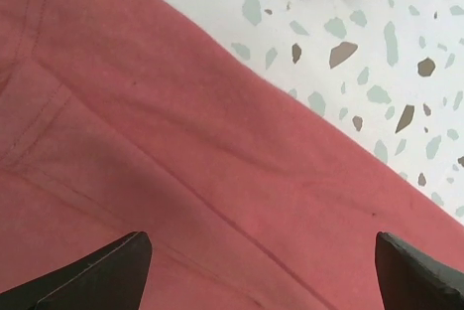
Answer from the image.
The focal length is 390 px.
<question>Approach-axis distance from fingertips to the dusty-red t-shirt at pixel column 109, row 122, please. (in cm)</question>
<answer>About 8.3 cm along the axis.</answer>
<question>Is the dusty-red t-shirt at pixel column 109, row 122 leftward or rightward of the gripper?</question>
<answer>My answer: left.</answer>
